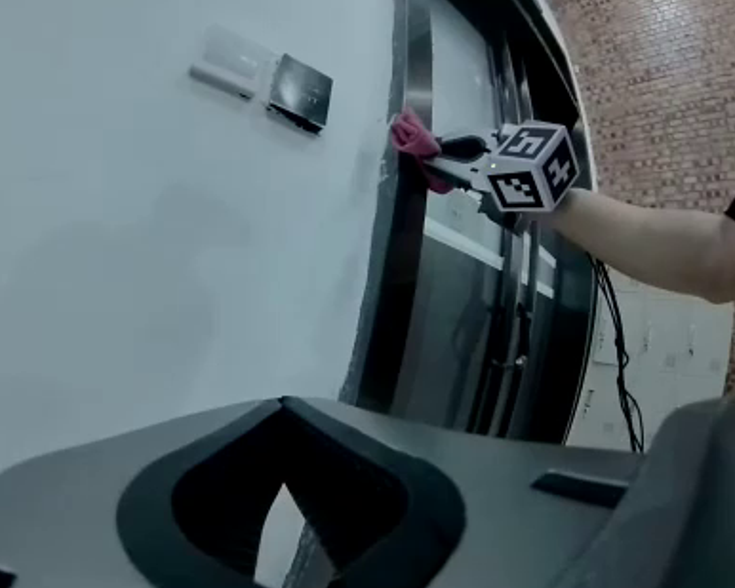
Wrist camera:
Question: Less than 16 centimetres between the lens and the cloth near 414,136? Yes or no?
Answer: no

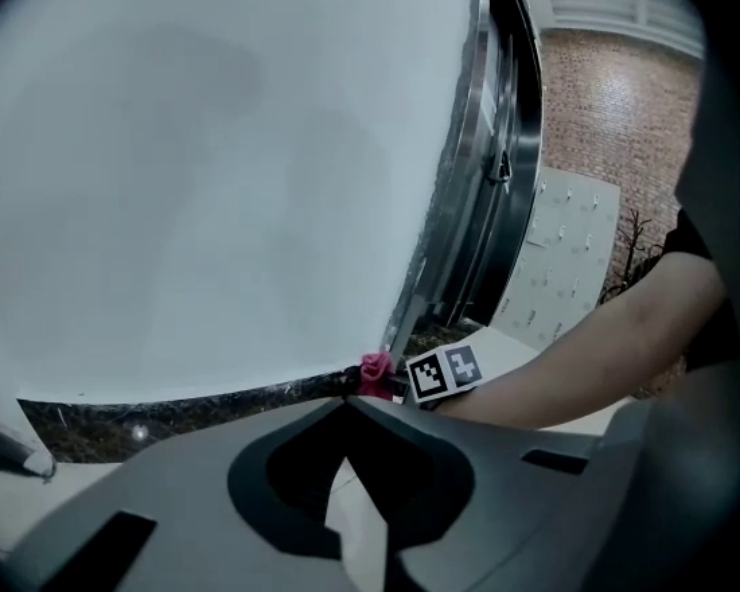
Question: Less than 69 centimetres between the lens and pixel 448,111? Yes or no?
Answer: yes

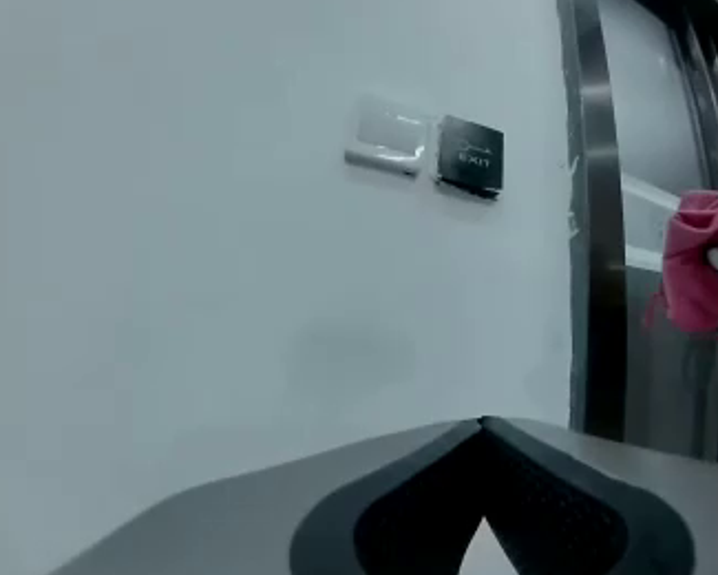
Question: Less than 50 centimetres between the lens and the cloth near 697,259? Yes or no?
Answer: yes

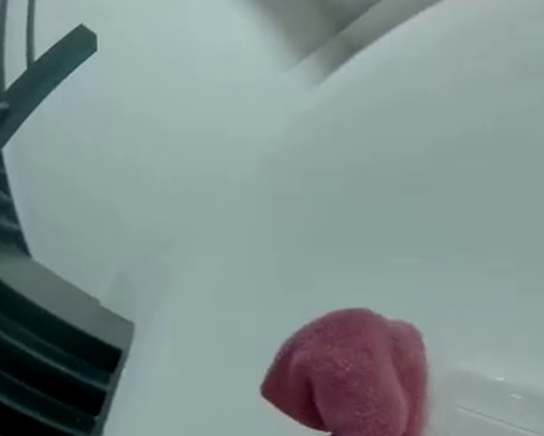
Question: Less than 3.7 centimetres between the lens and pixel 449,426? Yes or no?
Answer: no

